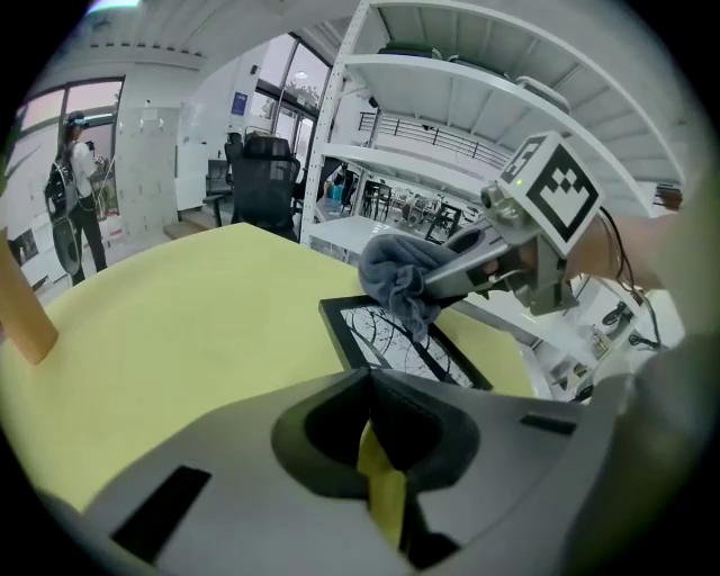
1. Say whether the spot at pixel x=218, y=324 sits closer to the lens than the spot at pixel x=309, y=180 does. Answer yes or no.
yes
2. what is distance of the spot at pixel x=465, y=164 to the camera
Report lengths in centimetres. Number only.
460.3
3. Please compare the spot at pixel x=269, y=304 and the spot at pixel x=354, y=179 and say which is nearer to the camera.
spot at pixel x=269, y=304
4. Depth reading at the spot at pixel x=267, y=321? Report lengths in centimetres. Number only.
15.4
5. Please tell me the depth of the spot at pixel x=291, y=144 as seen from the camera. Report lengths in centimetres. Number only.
369.4
